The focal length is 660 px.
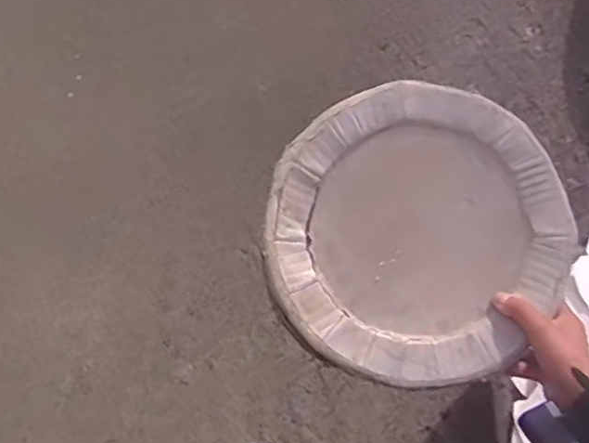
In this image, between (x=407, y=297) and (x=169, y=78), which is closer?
(x=407, y=297)

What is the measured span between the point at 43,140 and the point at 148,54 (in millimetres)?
318

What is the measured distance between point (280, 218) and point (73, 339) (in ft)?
2.92

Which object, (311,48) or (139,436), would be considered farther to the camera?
(311,48)

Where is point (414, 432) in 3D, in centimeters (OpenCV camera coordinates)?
(23.2, 40.8, 127.9)

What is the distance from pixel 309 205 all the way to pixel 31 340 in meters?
0.94

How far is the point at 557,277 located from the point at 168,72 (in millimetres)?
1149

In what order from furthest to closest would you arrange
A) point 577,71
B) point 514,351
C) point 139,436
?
point 577,71, point 139,436, point 514,351

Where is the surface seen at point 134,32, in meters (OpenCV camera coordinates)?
(-0.384, -0.453, 1.580)

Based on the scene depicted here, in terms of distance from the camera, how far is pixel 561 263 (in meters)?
0.64

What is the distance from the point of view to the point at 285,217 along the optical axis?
2.106ft

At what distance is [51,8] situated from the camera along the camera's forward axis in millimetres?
1609

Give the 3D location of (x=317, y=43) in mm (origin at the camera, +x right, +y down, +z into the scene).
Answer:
(55, -419, 1552)

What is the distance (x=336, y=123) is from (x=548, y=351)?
0.29m

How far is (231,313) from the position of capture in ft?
4.47

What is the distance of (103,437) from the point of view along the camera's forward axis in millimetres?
1297

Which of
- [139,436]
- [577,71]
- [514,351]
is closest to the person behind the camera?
[514,351]

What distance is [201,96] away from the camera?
5.080 ft

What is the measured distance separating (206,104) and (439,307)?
40.52 inches

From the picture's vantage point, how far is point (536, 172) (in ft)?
2.14

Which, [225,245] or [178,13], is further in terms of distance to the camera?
[178,13]

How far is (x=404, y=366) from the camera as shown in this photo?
0.62 metres

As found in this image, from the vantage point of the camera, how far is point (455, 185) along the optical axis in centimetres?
66.2
